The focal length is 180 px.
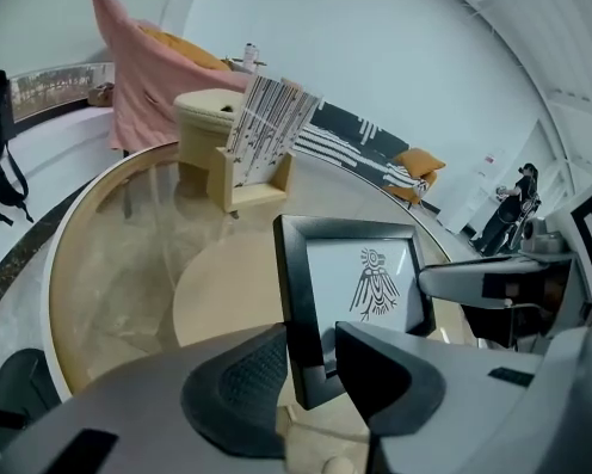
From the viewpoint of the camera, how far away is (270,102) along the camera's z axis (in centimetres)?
13.5

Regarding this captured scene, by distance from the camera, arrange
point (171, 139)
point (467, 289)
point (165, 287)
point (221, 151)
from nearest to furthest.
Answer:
point (467, 289) < point (165, 287) < point (221, 151) < point (171, 139)

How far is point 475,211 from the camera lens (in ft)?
5.693

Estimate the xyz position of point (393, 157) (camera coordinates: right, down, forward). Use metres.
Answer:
(1.168, -0.983, 1.898)

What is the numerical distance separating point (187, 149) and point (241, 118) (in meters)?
0.132

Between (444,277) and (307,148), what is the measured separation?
151.7 centimetres

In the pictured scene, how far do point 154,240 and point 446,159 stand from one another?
292.9cm

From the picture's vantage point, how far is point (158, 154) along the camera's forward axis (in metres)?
0.240

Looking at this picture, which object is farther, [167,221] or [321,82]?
[321,82]

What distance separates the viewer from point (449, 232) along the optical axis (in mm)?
1961

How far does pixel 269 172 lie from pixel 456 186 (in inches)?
121.81

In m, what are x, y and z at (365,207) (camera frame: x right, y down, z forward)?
(0.150, -0.065, 0.369)

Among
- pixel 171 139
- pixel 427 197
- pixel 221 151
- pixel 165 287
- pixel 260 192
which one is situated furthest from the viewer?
pixel 427 197

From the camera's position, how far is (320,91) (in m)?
1.594

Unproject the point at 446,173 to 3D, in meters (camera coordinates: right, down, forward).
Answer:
(2.103, -0.904, 1.960)

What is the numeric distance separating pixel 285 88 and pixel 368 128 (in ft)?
7.036

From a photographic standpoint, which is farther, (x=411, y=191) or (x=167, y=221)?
(x=411, y=191)

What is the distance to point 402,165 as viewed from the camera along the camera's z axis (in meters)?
1.642

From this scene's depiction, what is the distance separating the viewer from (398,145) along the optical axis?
6.026ft

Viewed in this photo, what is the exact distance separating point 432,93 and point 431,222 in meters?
1.591

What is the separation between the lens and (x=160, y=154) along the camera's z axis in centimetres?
24.2

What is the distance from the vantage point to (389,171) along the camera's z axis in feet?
4.834

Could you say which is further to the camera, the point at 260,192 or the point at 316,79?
the point at 316,79
